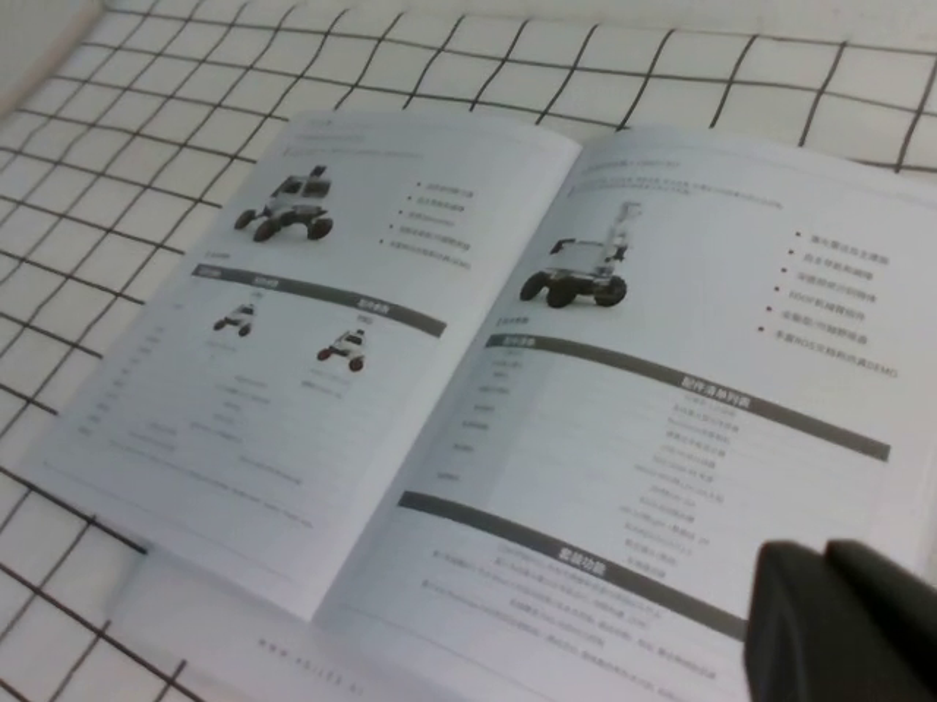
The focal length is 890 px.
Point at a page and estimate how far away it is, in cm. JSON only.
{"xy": [239, 435], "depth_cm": 43.8}
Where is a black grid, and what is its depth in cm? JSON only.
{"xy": [148, 108], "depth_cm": 61.7}
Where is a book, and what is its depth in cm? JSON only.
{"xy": [483, 394], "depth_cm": 40.5}
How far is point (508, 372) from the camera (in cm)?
40.5
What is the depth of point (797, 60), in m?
0.469
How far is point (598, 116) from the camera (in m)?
0.494
